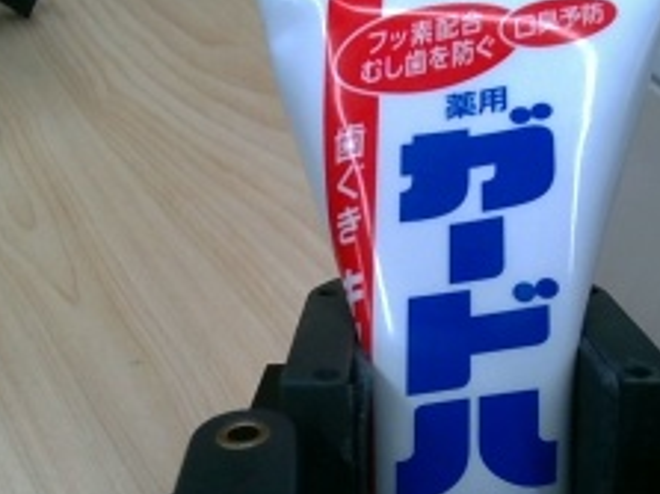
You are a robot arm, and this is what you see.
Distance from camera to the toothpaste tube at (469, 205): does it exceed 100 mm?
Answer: no
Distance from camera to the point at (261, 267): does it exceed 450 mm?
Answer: no
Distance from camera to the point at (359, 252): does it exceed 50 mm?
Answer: yes
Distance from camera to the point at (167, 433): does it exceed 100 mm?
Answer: yes
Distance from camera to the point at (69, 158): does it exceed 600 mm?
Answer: no
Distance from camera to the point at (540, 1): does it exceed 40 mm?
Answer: yes
